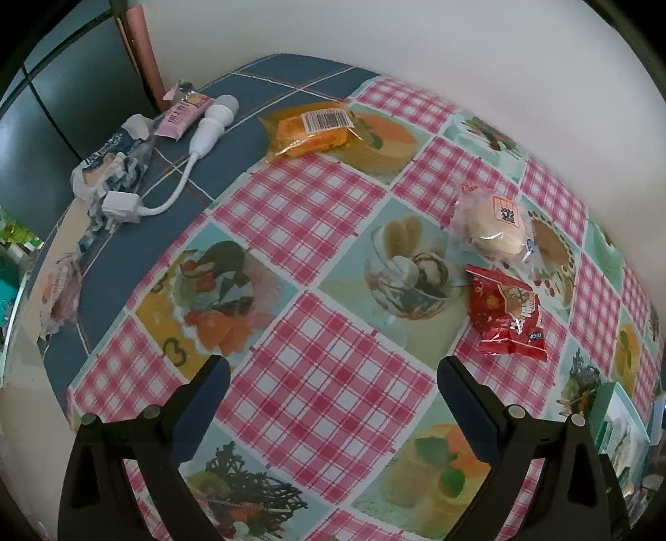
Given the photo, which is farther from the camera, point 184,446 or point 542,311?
point 542,311

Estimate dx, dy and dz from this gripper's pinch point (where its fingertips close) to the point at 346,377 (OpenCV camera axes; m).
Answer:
(0.011, 0.029, 0.040)

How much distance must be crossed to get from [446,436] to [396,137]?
0.990 ft

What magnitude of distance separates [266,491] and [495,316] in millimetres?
207

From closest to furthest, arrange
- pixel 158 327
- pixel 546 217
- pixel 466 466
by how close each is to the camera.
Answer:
pixel 466 466 → pixel 158 327 → pixel 546 217

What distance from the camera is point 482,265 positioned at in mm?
202

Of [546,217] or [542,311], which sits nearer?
[542,311]

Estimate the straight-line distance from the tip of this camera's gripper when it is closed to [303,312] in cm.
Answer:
6.2

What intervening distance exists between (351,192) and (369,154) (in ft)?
0.201

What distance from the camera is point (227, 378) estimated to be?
0.326 ft

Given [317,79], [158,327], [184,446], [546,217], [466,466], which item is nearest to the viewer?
[184,446]

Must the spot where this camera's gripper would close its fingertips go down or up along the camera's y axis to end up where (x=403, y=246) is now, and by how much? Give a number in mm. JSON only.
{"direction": "up", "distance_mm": 67}

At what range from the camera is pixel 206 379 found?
3.25 inches

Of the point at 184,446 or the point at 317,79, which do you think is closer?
the point at 184,446

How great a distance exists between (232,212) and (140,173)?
15.9 centimetres

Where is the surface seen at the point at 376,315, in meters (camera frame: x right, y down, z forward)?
(0.033, 0.022, 0.187)

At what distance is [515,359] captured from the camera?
173 mm

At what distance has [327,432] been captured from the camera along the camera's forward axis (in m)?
0.157

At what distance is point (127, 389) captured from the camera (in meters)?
0.158

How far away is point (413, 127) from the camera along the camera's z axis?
259 mm

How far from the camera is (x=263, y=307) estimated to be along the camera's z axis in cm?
18.7

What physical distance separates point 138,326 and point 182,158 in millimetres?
208

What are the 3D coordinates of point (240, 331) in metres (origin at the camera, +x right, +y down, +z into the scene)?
(-0.068, 0.034, 0.181)

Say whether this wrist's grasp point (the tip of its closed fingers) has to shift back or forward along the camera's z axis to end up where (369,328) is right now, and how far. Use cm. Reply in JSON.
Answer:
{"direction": "forward", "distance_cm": 5.3}

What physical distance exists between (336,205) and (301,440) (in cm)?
19.3

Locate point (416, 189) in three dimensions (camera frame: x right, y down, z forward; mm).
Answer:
(83, -94, 229)

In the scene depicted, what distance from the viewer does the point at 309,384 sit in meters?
0.169
